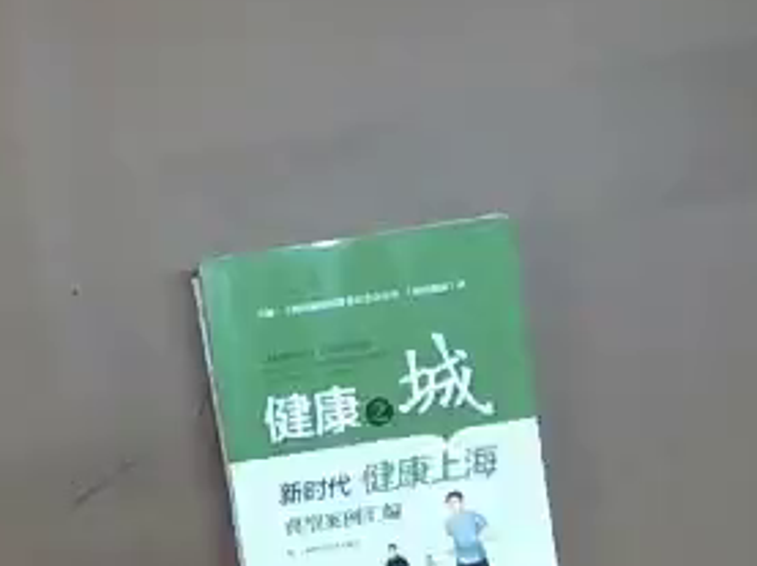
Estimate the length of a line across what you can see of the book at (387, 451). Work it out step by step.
Real size ≈ 17.4 cm
Edges: (229, 474), (540, 429)
Size in pixels = √((540 - 229)² + (474 - 429)²) = 314 px
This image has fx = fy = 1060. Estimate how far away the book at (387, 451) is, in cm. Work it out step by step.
Distance = focal length · real size / size in pixels = 1060 · 17.4 / 314 = 58.7 cm
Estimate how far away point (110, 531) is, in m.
0.62
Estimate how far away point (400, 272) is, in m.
0.58
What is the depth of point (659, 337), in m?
0.63
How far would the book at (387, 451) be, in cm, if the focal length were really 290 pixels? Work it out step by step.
Distance = focal length · real size / size in pixels = 290 · 17.4 / 314 = 16.1 cm
